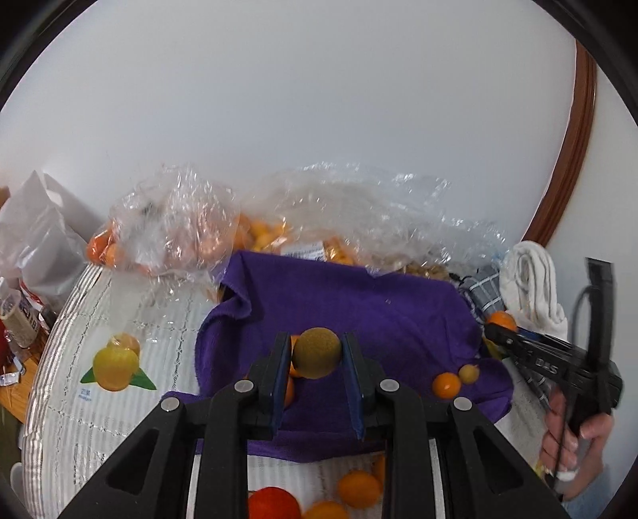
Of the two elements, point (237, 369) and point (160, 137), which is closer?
point (237, 369)

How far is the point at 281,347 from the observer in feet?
0.340

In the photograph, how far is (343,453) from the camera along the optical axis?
0.162 metres

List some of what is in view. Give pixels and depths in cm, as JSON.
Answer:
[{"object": "small yellow-brown fruit", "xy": [469, 373], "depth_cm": 23.5}, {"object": "purple towel", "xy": [359, 315], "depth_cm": 29.7}, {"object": "small brown-green round fruit", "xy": [318, 352], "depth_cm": 10.7}]

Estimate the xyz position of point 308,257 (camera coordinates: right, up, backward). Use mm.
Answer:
(-9, 25, -315)

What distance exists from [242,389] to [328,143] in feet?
1.140

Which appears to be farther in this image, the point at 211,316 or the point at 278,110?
the point at 278,110

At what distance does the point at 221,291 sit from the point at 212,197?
12.5 centimetres

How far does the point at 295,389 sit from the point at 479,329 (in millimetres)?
260

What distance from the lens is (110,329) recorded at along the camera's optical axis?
188 mm

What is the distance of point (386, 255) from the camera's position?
341mm

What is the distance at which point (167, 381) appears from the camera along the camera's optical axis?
0.178 meters

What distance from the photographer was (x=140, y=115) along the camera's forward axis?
23.9 centimetres

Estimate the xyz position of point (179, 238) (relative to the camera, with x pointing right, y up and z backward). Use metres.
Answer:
(-0.156, 0.044, -0.248)

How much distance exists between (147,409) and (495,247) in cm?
50.8

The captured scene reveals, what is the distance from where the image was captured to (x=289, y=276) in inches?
11.62

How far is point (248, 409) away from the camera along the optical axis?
71 millimetres

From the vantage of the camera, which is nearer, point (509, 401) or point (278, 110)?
point (509, 401)
